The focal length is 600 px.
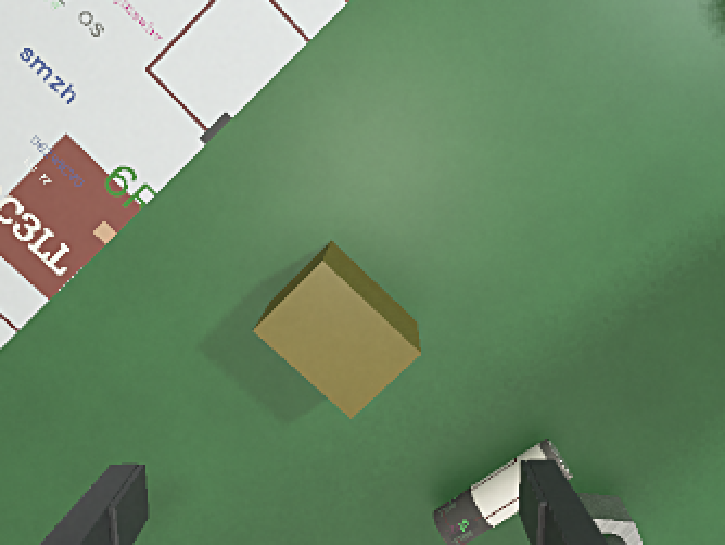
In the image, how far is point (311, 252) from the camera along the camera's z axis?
11.32 inches

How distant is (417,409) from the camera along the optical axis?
308mm

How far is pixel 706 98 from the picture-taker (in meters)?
0.260

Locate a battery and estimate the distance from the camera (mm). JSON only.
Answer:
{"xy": [489, 498], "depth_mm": 299}

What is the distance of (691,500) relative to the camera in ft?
1.035

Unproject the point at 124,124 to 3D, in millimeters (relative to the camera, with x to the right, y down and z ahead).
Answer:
(-108, -67, 275)

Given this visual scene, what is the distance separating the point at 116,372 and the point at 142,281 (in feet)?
0.165

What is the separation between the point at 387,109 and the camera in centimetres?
26.8

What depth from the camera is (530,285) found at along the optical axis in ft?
0.943

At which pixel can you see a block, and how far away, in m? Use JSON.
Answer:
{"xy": [339, 331], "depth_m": 0.257}

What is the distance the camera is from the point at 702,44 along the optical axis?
0.254m

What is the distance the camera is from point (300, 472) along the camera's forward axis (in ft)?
1.050

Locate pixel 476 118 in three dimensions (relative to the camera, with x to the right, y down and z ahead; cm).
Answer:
(5.2, -7.0, 26.7)
